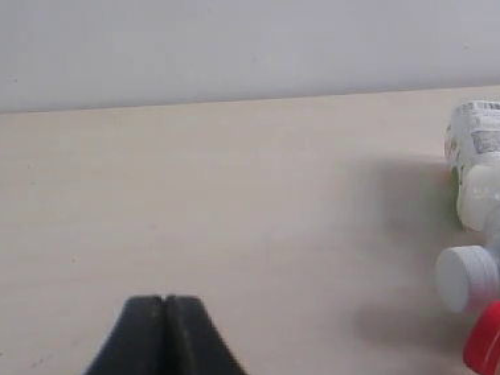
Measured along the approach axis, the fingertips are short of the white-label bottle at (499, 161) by 0.342 m.
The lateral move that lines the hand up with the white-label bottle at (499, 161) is 0.239 m to the right.
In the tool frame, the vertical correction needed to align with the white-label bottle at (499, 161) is 0.087 m down.
